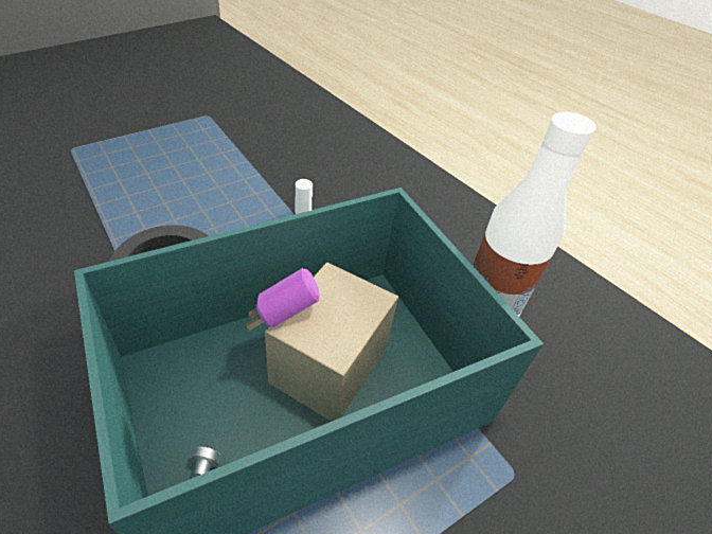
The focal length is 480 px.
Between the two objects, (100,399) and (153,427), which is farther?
(153,427)

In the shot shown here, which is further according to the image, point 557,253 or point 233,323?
point 557,253

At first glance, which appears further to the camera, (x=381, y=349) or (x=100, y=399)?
(x=381, y=349)

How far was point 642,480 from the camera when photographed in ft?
1.39

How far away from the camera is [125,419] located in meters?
0.36

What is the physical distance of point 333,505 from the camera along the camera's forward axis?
14.89 inches

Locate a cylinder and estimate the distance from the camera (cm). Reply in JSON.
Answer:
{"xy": [303, 196], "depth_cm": 59.2}

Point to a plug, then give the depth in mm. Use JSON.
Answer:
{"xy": [285, 300], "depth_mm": 372}

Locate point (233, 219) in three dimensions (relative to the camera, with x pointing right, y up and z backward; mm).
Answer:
(-155, 60, -601)

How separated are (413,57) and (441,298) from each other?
7.926 ft

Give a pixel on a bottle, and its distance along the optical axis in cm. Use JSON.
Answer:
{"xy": [533, 214], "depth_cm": 39.9}

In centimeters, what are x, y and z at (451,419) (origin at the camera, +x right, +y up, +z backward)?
(7.5, -12.0, -38.6)

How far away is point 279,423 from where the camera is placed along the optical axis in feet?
1.37

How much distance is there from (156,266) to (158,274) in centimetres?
1.0

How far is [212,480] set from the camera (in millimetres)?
268

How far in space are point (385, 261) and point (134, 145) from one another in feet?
1.41

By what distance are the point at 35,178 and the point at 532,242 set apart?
626mm

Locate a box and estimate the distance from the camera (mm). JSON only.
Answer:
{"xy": [331, 342], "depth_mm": 384}

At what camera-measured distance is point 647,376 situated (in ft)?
1.63

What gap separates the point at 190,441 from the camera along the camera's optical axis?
398 millimetres

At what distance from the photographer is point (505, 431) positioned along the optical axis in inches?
17.31
